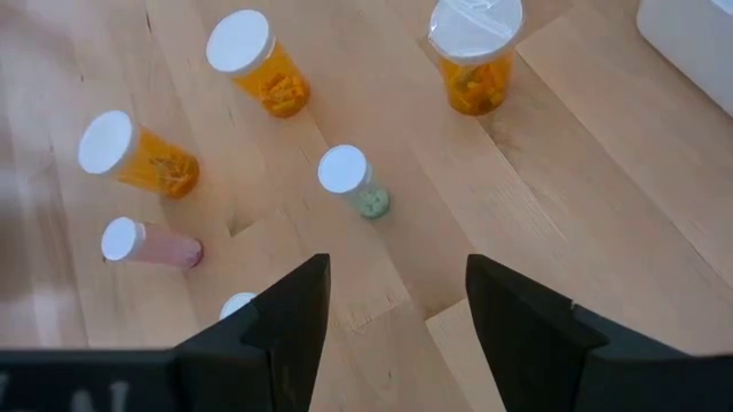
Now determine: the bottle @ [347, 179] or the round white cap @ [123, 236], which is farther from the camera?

The round white cap.

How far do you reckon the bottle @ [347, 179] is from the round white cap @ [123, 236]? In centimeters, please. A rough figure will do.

About 14 cm.

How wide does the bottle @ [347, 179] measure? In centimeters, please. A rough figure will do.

Just about 2 cm.

